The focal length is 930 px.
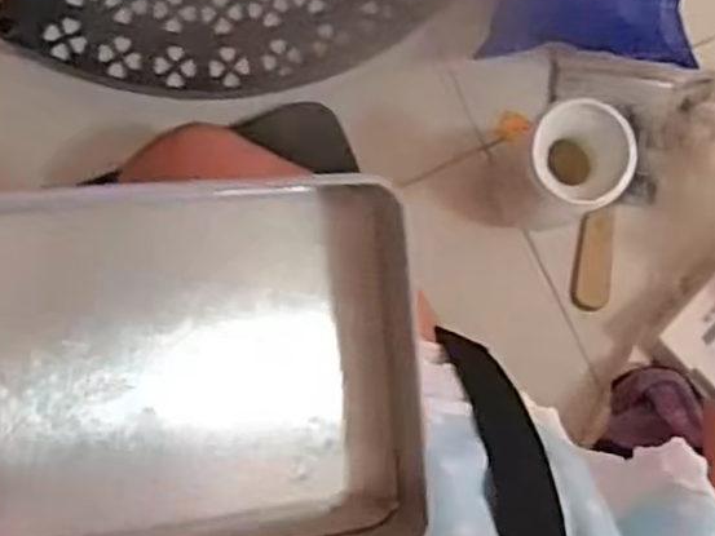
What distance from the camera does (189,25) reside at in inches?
27.97

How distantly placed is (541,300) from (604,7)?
21.7 centimetres

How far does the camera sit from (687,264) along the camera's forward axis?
26.78 inches

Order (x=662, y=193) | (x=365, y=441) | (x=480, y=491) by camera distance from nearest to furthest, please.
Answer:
(x=365, y=441) < (x=480, y=491) < (x=662, y=193)

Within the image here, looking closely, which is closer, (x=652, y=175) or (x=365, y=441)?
(x=365, y=441)

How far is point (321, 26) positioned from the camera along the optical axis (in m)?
0.711

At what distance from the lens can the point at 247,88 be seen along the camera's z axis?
0.712 metres

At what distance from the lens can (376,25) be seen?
2.311 feet

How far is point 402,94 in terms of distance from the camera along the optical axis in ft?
2.300

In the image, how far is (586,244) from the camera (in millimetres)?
702

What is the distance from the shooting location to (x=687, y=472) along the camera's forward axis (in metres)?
0.496

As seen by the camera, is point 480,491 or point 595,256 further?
point 595,256

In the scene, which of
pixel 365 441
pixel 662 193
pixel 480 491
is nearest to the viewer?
pixel 365 441

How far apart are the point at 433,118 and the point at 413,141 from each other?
2.3 centimetres

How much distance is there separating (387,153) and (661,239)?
0.707 feet

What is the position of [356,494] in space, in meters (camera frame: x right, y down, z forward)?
(0.000, 0.085, 0.347)

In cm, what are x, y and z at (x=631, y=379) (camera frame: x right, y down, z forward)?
(20.5, 8.2, 66.9)

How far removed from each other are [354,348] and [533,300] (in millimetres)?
389

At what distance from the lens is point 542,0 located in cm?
67.4

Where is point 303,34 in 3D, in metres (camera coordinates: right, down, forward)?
(-0.036, -0.169, 0.712)

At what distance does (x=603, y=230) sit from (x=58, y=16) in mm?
418

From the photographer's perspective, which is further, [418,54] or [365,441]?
[418,54]

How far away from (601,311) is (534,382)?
3.01 inches
